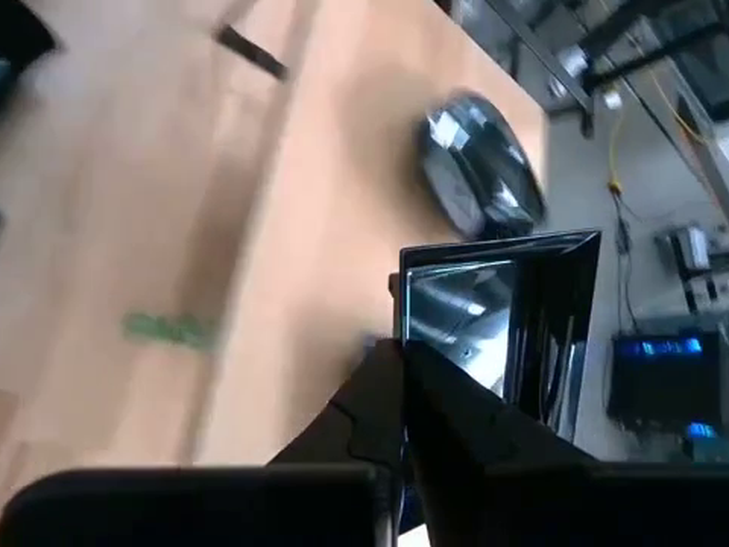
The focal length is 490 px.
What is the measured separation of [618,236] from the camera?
9.681 ft

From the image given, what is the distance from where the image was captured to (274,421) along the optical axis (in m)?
0.18

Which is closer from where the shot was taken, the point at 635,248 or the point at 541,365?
the point at 541,365

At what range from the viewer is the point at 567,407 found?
0.12 meters

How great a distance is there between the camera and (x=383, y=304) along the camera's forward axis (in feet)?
0.73

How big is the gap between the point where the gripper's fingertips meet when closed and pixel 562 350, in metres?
0.04

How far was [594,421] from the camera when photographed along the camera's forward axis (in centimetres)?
239.5

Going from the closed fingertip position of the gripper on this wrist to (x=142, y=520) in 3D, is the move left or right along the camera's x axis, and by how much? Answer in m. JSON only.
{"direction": "left", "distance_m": 0.025}

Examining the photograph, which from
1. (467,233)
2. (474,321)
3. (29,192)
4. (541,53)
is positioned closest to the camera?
(474,321)

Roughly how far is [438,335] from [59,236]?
0.799 feet

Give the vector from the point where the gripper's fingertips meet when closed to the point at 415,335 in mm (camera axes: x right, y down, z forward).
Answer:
(2, -5, 3)

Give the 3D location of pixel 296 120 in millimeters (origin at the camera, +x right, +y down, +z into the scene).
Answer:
(-29, -64, 207)

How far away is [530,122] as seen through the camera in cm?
33.4

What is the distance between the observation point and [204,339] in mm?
309

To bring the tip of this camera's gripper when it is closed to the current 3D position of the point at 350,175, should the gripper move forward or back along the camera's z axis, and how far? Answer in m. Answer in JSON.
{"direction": "forward", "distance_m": 0.113}

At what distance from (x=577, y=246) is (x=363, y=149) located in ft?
0.44

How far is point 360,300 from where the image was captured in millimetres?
215

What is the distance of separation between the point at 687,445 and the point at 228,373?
304.0cm

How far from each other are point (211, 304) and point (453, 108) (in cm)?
19.1

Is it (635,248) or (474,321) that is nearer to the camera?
(474,321)

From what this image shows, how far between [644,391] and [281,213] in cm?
272.6

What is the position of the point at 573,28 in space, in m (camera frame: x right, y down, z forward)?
(1.222, -1.437, 2.874)

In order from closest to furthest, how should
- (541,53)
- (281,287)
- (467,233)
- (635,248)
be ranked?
(281,287) < (467,233) < (541,53) < (635,248)

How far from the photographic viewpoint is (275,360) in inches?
7.25

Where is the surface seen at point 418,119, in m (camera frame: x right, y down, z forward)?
(0.028, -0.081, 0.258)

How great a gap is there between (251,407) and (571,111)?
306.9 cm

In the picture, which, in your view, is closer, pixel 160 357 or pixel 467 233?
pixel 467 233
